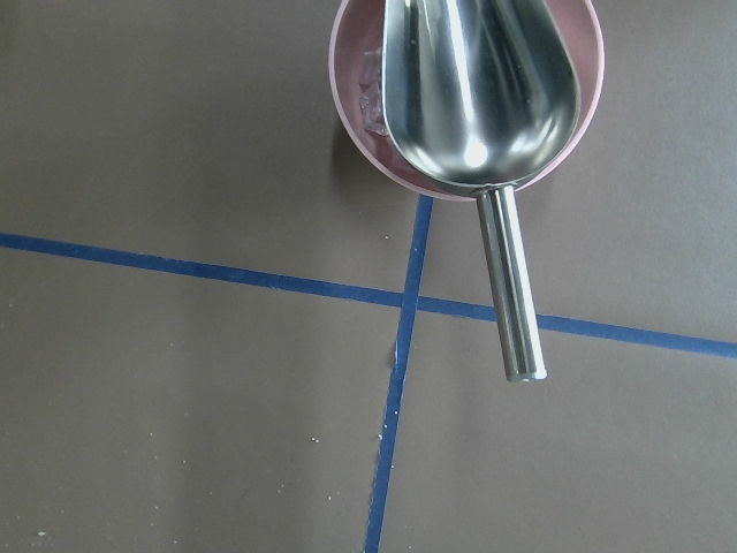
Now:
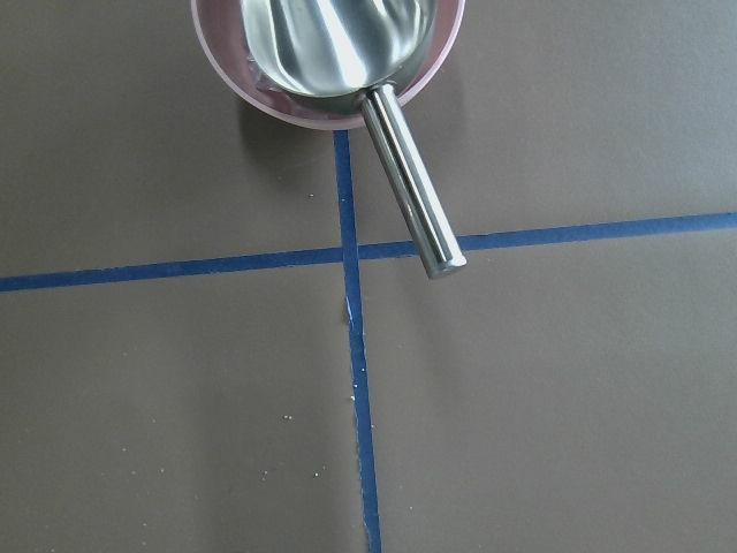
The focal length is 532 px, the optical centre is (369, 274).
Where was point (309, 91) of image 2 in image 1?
[431, 170]
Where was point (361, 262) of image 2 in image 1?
[418, 312]
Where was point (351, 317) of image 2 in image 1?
[397, 361]
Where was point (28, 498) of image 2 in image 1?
[47, 458]
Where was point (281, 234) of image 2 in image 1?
[348, 267]
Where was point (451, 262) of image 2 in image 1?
[535, 374]
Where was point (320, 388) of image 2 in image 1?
[351, 421]
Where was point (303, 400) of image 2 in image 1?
[332, 427]
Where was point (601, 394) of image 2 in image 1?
[608, 485]
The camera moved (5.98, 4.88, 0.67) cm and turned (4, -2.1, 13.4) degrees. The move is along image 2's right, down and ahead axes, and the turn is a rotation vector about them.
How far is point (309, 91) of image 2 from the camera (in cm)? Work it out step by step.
Same point in image 1: (431, 170)
Lens distortion: small
Without the rotation = (431, 170) rotated by (-4, 2.1, -13.4) degrees = (428, 194)
Disparity in x = 428 - 309 = 119 px
Pixels from centre = 428 - 369 = 59 px
Depth = (focal length * move right - pixels from centre * move ahead) / disparity = (532 * 5.98 - 59 * 0.67) / 119 = (3181.36 - 39.53) / 119 = 3141.83 / 119 = 26.4 cm
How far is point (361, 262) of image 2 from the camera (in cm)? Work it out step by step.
Same point in image 1: (418, 312)
Lens distortion: small
Without the rotation = (418, 312) rotated by (-4, 2.1, -13.4) degrees = (450, 335)
Disparity in x = 450 - 361 = 89 px
Pixels from centre = 450 - 369 = 81 px
Depth = (focal length * move right - pixels from centre * move ahead) / disparity = (532 * 5.98 - 81 * 0.67) / 89 = (3181.36 - 54.27) / 89 = 3127.09 / 89 = 35.1 cm
